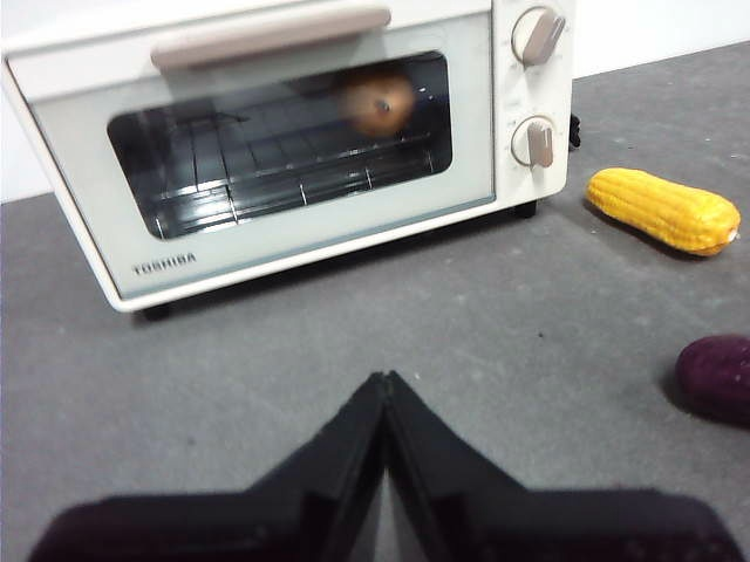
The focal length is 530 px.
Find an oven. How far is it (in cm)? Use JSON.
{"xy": [294, 224], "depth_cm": 38.6}
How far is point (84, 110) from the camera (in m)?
0.306
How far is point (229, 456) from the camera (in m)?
0.287
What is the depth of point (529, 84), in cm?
38.3
